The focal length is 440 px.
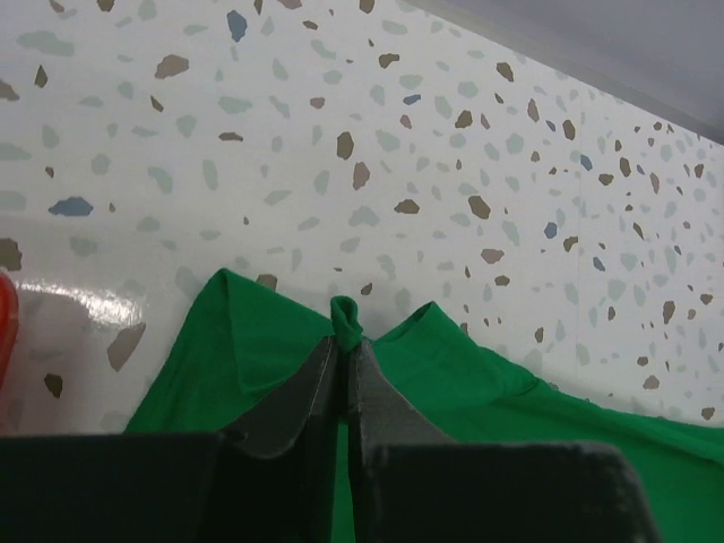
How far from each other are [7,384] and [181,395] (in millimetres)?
80

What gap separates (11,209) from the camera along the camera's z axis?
0.23 m

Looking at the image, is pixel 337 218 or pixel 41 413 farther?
pixel 337 218

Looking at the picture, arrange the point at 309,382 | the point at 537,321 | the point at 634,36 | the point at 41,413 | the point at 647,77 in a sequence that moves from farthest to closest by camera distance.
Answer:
the point at 647,77
the point at 634,36
the point at 537,321
the point at 41,413
the point at 309,382

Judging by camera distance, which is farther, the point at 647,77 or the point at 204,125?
the point at 647,77

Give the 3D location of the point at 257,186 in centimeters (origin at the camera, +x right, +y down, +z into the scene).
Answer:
(-7.0, -5.6, 27.5)

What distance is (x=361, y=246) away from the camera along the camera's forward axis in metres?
0.29

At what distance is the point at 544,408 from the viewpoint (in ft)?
1.06

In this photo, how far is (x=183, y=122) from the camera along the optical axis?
26.4cm

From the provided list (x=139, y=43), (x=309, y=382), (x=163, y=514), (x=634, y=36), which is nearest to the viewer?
(x=163, y=514)

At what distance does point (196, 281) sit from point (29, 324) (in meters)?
0.08

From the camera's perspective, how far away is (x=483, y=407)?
0.30 metres

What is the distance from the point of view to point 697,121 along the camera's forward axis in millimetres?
462

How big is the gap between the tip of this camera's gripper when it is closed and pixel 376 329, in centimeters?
14.3

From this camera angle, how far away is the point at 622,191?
40.1cm

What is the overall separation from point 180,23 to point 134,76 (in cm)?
4.8

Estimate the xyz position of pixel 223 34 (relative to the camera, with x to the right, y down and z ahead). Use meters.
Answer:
(-0.094, -0.155, 0.281)

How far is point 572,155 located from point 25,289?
15.93 inches

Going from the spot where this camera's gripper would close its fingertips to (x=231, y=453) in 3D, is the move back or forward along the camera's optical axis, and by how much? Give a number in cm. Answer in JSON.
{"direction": "back", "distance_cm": 11.4}

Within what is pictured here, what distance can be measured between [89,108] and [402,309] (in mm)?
221

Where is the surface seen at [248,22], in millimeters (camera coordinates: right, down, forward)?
(-80, -167, 289)

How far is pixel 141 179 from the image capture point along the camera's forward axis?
250mm

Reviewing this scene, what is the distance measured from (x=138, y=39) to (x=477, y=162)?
0.798ft

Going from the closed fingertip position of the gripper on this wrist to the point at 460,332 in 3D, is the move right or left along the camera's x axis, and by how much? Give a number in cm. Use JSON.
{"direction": "right", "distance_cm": 6.7}

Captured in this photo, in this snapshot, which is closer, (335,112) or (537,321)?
(335,112)

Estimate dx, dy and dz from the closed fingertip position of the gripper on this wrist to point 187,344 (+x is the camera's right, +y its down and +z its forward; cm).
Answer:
(-9.2, 1.4, 9.4)

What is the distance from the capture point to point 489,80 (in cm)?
36.0
